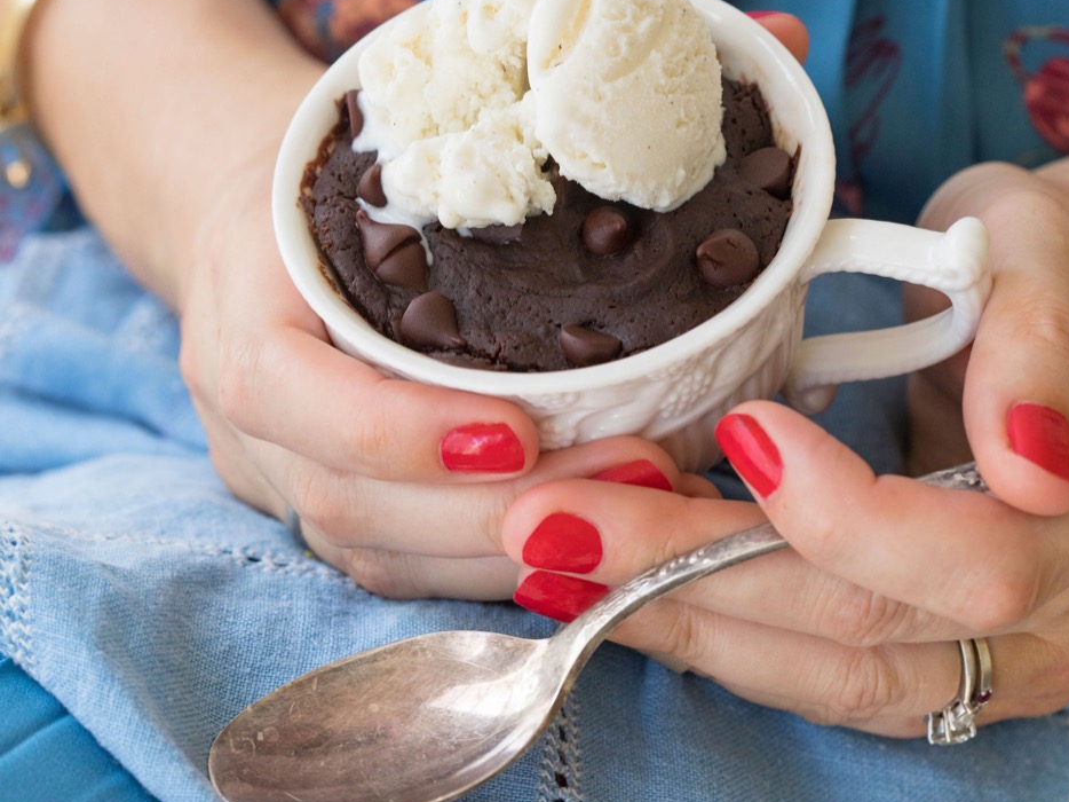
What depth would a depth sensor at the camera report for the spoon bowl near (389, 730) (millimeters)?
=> about 308 mm
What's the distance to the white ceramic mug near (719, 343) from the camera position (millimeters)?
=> about 299 mm
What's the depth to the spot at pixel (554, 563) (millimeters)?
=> about 311 mm
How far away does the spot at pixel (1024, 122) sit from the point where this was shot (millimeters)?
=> about 407 mm
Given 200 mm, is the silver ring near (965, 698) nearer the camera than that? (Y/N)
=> N
